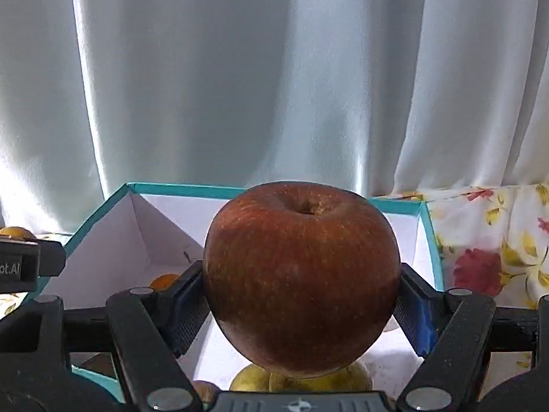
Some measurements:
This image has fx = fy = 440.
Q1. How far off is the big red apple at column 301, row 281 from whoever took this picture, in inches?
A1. ~4.1 in

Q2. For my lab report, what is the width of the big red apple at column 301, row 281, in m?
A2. ~0.053 m

